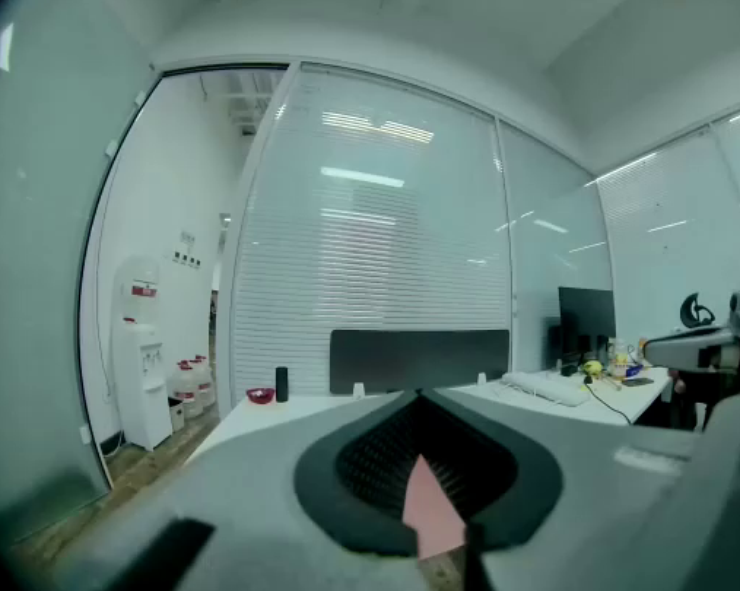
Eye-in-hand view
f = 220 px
Operator: Tell me the distance from the viewpoint to the spot at pixel x=388, y=170. Use cm. A rough figure will do.
Robot: 89 cm
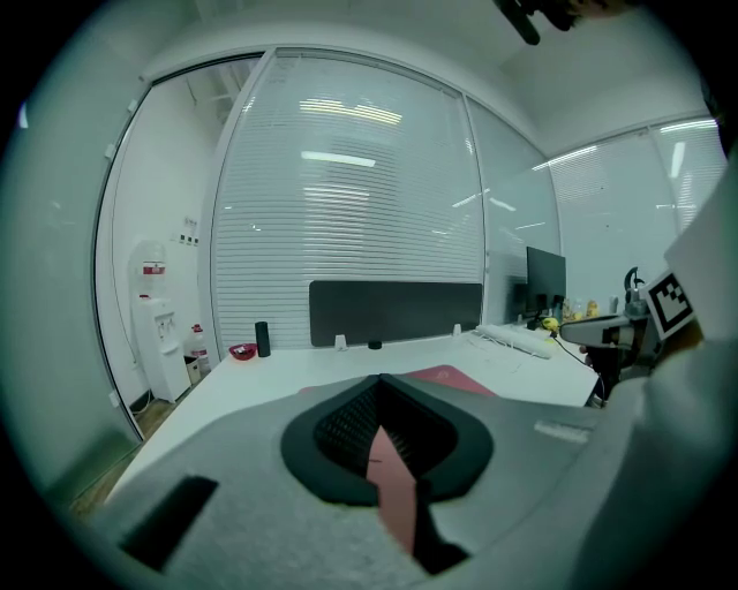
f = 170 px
Operator: Tell me the distance from the viewpoint to the mat @ x=456, y=377. Use cm. A rough figure will do.
Robot: 43 cm
